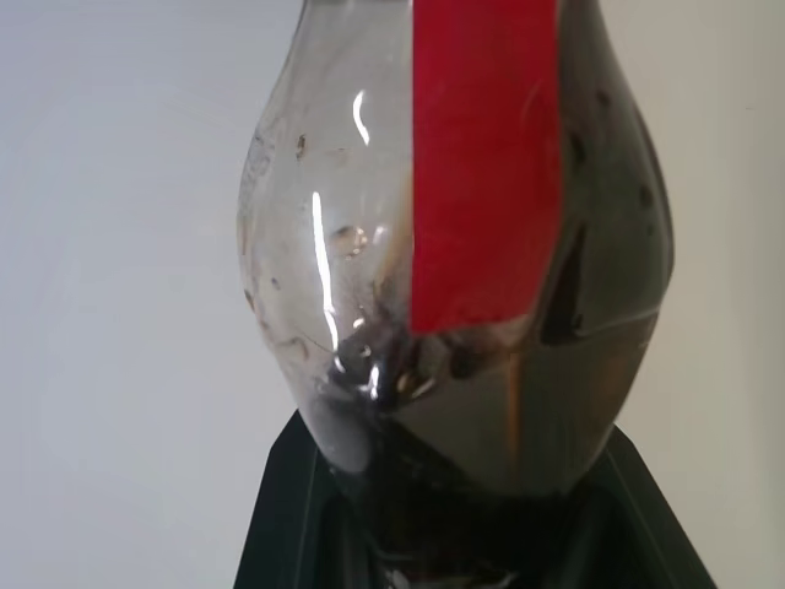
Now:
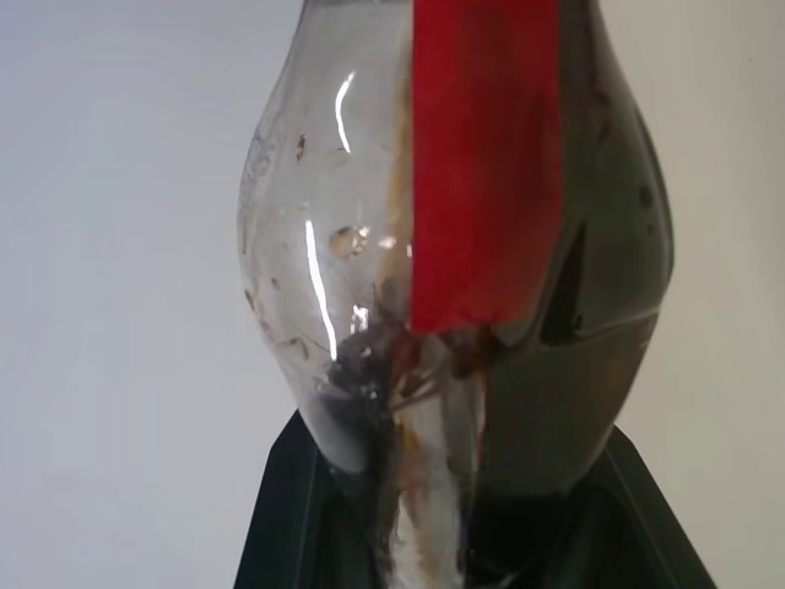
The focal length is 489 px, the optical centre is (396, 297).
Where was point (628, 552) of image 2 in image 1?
on the gripper
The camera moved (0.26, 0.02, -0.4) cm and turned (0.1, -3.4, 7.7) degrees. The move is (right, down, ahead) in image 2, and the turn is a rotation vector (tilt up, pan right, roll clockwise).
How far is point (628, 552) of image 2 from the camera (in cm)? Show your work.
Match in image 1: it moves with the camera, so can't triangulate
Estimated depth: about 6.3 cm
